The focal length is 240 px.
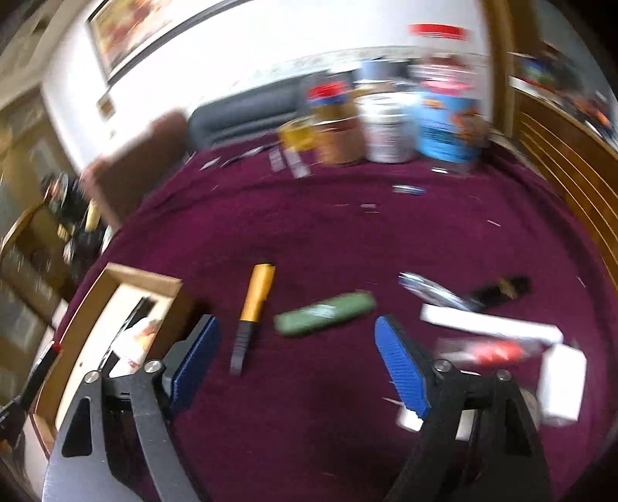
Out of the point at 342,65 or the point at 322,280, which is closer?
the point at 322,280

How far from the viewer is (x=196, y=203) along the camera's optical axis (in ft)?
1.34

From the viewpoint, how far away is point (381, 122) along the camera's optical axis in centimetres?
29.7

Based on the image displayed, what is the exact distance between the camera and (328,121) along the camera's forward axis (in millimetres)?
315

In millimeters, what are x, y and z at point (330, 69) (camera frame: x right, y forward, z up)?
(195, 1097, 1094)

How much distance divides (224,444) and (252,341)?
96mm

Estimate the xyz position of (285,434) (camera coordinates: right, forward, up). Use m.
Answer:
(-0.009, 0.134, -0.130)

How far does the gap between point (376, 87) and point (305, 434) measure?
0.49m

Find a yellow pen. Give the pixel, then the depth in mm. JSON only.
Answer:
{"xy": [253, 309], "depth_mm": 211}

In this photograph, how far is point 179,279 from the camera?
0.28 m

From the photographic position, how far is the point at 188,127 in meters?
1.39

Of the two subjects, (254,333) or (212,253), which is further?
(212,253)

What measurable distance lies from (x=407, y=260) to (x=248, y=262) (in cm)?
17.0

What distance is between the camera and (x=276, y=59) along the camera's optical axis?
115.8cm

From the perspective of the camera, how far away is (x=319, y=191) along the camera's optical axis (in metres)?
0.33

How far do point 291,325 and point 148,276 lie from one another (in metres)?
0.18

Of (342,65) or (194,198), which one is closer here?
(194,198)

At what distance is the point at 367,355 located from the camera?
6.43 inches

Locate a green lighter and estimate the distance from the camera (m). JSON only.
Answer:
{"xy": [325, 313], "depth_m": 0.187}
